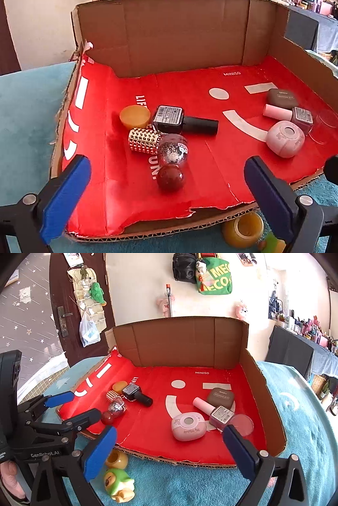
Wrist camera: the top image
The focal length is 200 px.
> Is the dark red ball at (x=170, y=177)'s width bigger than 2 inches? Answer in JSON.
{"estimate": false}
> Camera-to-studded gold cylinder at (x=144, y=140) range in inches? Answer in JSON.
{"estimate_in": 7.9}
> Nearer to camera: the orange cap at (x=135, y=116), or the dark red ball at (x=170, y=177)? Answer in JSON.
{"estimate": "dark red ball"}
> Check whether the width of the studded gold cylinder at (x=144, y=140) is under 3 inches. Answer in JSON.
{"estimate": true}
